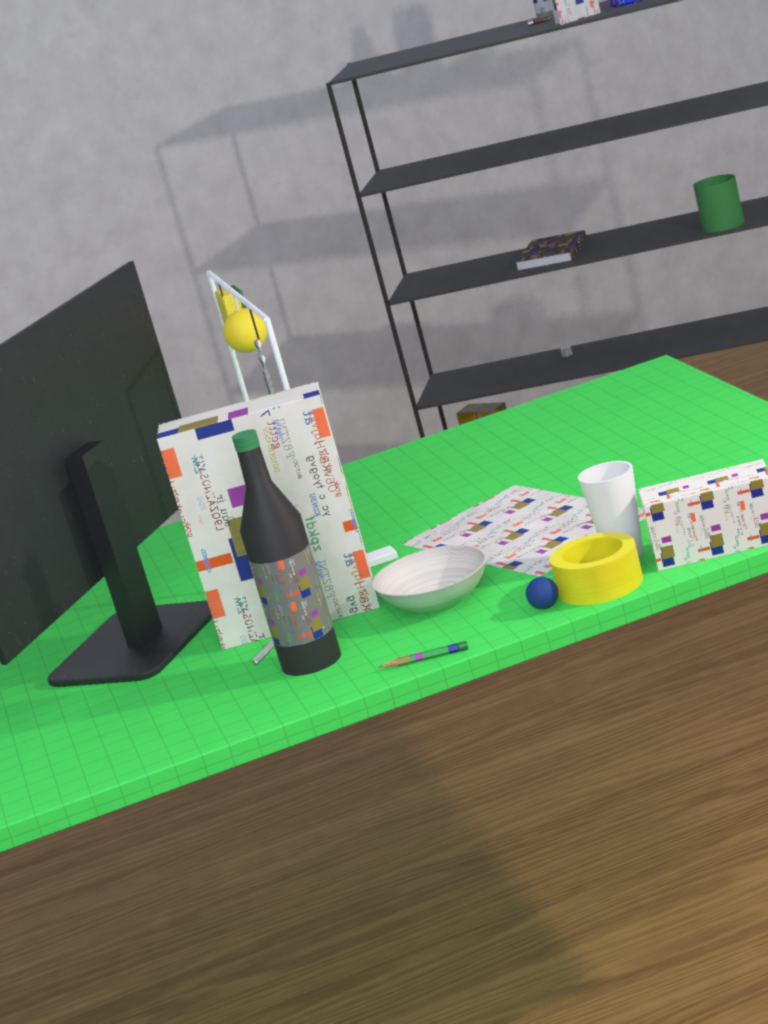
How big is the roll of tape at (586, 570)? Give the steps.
Actual span ≈ 10.4 cm
Endpoints: (554, 579), (638, 558)
Span in the image = sqrt((638 - 554)^2 + (579 - 558)^2) = 87 px
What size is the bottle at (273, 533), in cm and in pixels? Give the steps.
Actual span ≈ 30.7 cm
Endpoints: (242, 431), (315, 672)
Span in the image = sqrt((315 - 242)^2 + (672 - 431)^2) = 252 px
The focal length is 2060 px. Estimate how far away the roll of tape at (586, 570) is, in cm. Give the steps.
Distance = focal length * actual span / span in the image = 2060 * 10.4 / 87 = 246.3 cm
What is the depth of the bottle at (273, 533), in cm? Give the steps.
Distance = focal length * actual span / span in the image = 2060 * 30.7 / 252 = 251.0 cm
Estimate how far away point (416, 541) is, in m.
2.816
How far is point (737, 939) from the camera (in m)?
3.021
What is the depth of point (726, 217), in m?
4.065
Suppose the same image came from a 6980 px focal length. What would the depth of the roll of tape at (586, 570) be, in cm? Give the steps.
Distance = focal length * actual span / span in the image = 6980 * 10.4 / 87 = 834.4 cm
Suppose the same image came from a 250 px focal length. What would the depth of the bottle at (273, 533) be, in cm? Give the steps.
Distance = focal length * actual span / span in the image = 250 * 30.7 / 252 = 30.5 cm
